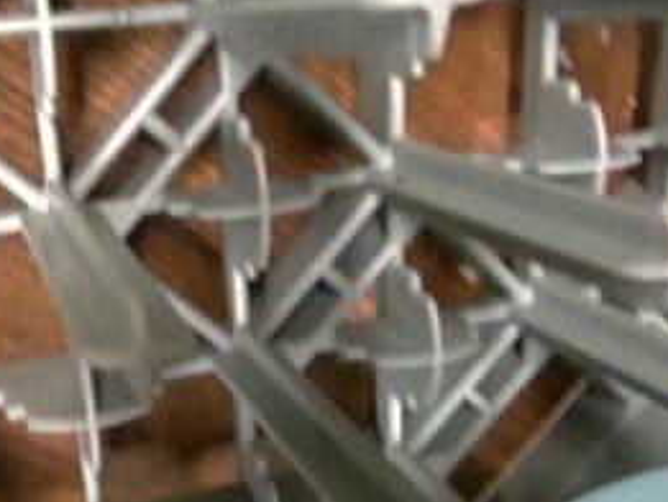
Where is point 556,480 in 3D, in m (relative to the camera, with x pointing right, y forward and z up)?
(0.058, 0.236, -0.062)

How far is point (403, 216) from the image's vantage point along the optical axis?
7.42 inches

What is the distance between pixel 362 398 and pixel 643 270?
0.099 meters

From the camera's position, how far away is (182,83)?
16.9 centimetres

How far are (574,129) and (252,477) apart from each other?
10.7 cm

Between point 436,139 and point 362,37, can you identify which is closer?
point 362,37

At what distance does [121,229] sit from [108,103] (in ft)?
0.084

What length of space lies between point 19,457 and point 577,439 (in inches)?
5.83

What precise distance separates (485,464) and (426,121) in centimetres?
9.9

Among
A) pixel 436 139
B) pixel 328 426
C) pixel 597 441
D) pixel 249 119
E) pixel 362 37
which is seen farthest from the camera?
pixel 597 441

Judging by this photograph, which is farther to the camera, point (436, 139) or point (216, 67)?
point (436, 139)

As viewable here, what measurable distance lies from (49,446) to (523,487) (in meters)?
0.131

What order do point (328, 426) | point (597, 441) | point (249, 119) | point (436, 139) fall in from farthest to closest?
point (597, 441) → point (436, 139) → point (249, 119) → point (328, 426)

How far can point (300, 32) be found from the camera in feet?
0.407

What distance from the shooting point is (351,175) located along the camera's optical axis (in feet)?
0.605

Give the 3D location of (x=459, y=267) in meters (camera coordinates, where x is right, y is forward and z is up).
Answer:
(0.029, 0.213, -0.004)

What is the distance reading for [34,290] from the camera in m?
0.172

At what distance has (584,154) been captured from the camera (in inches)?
7.55

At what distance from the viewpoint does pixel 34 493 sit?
0.609 ft

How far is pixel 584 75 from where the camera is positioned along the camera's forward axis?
0.710 feet

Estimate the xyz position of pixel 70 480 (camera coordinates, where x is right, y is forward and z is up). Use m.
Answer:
(-0.062, 0.188, -0.055)

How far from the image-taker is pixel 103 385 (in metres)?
0.168
